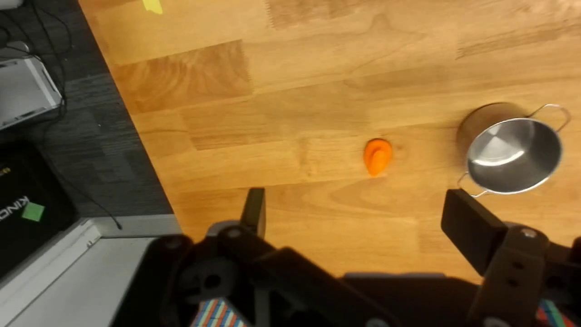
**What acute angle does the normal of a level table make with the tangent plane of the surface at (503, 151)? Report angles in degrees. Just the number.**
87

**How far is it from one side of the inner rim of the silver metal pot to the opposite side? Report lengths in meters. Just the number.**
0.09

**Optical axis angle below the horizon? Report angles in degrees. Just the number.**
58

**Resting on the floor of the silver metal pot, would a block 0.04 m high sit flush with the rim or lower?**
Yes

